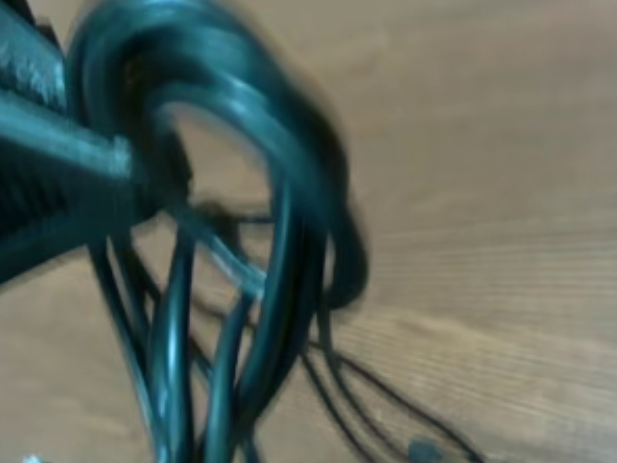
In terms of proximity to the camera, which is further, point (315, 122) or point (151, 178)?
point (151, 178)

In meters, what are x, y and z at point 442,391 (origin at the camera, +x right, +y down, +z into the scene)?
(0.091, 0.109, 0.465)

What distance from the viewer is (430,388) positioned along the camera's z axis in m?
0.471

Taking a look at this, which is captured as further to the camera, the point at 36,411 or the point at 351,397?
the point at 36,411

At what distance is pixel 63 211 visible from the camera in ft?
0.446

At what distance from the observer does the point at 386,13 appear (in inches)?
31.74

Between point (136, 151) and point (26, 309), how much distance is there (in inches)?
33.26

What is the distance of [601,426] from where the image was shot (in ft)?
1.295

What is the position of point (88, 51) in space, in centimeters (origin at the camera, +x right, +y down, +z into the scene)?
(-3.7, -3.0, 11.2)

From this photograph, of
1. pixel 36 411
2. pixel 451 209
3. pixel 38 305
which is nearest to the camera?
pixel 451 209

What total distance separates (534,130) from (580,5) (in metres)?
0.157

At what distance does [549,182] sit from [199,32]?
1.559 ft

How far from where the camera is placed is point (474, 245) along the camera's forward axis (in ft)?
1.750

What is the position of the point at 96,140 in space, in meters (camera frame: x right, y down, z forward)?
(-0.040, -0.017, 0.125)

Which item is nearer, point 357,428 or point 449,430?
point 449,430

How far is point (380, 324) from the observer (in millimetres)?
533

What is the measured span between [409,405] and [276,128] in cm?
40.7

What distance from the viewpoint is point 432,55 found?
28.70 inches

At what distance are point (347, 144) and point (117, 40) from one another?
611mm

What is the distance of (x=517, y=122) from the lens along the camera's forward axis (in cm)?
59.5

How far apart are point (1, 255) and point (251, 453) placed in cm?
40.9

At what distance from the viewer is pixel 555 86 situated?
0.595 metres

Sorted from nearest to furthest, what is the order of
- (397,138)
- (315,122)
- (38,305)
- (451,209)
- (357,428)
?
1. (315,122)
2. (357,428)
3. (451,209)
4. (397,138)
5. (38,305)
